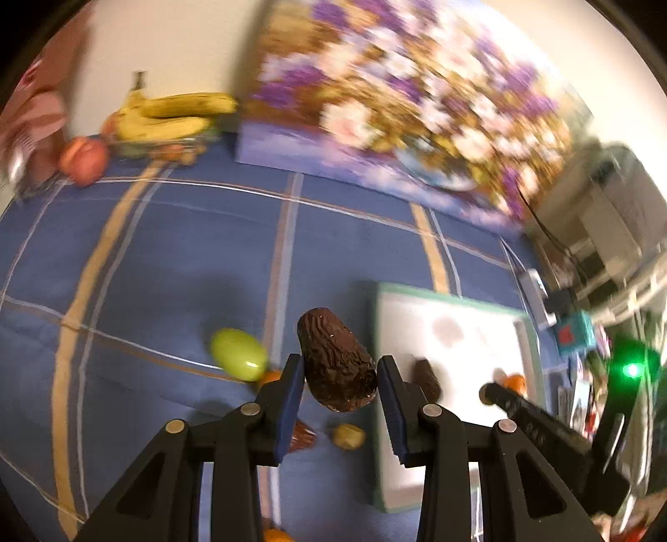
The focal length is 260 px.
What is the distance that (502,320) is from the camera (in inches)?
13.49

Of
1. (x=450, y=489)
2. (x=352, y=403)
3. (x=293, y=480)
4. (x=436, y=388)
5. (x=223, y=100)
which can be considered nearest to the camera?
(x=450, y=489)

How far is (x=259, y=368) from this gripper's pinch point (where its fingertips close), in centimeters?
9.3

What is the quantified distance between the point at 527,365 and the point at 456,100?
0.422 metres

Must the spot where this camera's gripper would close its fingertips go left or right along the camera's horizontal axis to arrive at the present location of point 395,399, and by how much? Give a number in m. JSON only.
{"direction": "right", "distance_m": 0.020}

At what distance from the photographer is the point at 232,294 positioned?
0.780 ft

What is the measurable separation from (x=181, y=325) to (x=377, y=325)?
0.612 ft

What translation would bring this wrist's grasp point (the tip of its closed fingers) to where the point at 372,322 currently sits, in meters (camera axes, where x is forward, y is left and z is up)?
(0.125, -0.036, 0.006)

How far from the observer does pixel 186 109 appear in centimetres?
25.0

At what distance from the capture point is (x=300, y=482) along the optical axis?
0.578 feet

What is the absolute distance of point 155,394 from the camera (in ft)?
0.558

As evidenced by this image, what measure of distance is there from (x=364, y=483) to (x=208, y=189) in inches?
15.10

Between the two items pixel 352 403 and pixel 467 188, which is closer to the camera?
pixel 352 403

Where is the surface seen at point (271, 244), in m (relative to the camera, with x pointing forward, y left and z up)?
(0.278, 0.074, 0.055)

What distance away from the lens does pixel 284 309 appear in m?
0.248

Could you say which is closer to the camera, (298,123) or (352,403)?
(352,403)

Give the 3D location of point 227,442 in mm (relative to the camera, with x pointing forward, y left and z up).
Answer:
(57, 30, -41)

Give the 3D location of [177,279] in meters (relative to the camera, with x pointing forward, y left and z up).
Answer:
(0.225, 0.163, 0.014)

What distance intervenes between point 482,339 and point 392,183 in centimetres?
27.4

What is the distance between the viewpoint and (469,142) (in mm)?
319

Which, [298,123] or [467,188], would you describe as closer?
[298,123]

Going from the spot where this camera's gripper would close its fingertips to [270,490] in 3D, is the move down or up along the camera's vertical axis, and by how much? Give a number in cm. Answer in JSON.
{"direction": "down", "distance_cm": 13.2}

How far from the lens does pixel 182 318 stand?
0.689 ft

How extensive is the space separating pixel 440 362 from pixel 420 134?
320 millimetres

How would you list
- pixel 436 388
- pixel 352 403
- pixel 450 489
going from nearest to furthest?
1. pixel 450 489
2. pixel 352 403
3. pixel 436 388

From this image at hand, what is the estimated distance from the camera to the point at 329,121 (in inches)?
11.78

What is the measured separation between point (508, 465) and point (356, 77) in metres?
0.390
